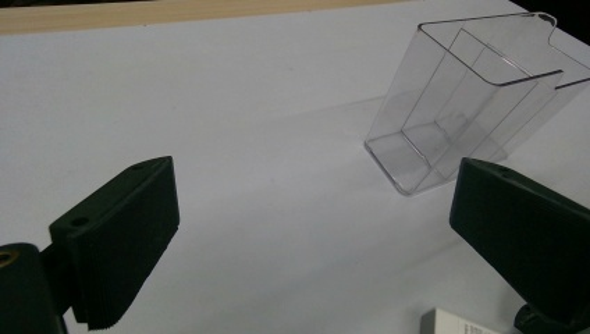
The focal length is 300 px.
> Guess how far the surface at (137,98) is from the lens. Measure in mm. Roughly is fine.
249 mm
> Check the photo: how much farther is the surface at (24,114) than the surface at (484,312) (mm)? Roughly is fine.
38 mm
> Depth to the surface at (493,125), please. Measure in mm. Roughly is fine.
186 mm
